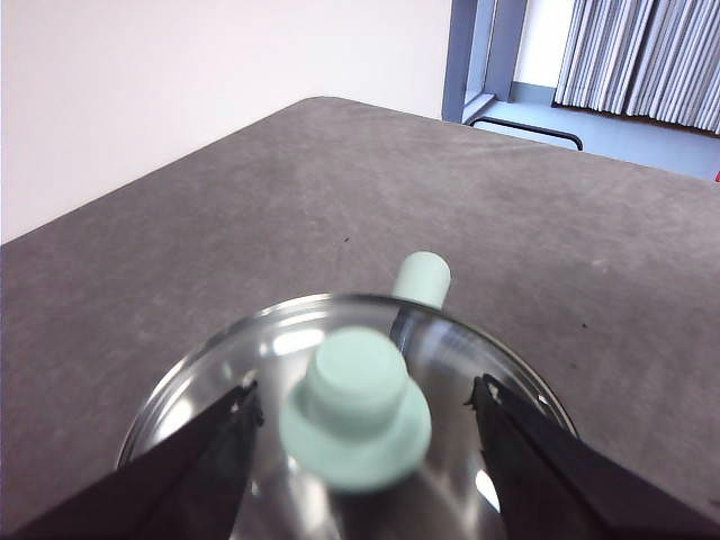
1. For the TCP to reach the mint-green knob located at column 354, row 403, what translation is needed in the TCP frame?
left: 5 millimetres, down: 17 millimetres and forward: 20 millimetres
